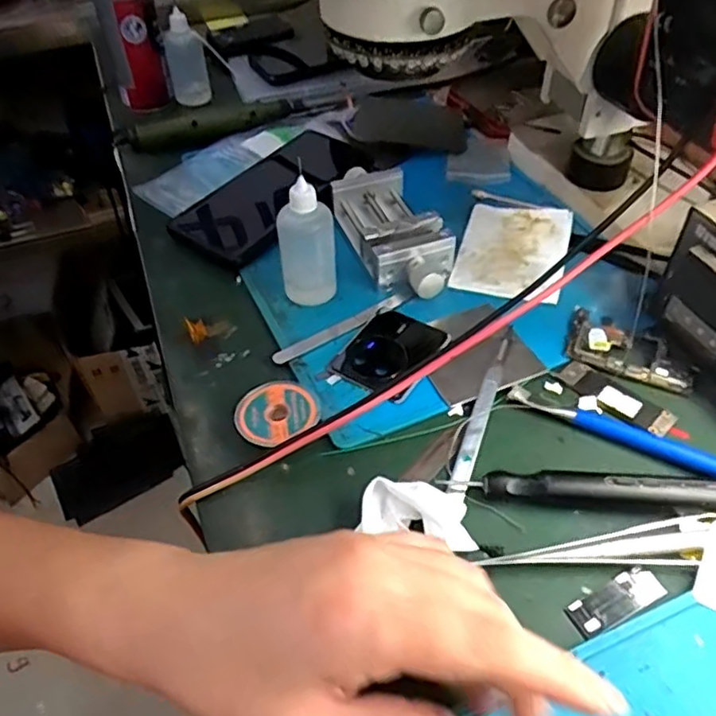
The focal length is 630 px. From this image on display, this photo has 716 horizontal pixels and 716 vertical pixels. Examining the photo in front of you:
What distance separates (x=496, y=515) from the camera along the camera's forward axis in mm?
304

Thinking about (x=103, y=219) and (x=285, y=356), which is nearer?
(x=285, y=356)

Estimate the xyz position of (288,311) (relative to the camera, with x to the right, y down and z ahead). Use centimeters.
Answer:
(-4.6, -3.0, 41.0)

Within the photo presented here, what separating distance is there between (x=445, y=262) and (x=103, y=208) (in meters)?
0.614

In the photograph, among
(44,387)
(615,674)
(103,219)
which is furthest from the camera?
(44,387)

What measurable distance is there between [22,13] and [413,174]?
506mm

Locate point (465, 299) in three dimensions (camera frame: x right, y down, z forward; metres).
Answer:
(0.071, -0.039, 0.412)

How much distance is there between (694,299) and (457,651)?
247 millimetres

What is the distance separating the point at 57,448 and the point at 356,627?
115.5 centimetres

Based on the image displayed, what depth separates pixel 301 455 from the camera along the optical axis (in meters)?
0.333

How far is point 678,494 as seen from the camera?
294mm

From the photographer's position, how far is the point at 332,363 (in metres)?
0.374

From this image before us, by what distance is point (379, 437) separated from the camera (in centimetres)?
34.0

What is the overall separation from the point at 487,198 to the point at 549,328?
0.486 feet

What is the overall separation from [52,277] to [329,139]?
3.181 ft

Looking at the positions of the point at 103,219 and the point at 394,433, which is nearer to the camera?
the point at 394,433

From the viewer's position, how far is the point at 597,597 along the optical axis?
0.911 ft

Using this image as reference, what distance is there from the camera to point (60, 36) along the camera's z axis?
2.297 ft

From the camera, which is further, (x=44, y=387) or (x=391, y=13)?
(x=44, y=387)

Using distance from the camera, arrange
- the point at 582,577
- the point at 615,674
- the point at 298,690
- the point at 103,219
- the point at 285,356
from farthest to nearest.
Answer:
1. the point at 103,219
2. the point at 285,356
3. the point at 582,577
4. the point at 615,674
5. the point at 298,690

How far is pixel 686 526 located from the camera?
289 mm

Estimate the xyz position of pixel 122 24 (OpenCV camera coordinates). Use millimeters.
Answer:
(-196, -277, 518)

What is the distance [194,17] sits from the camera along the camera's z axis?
2.313ft
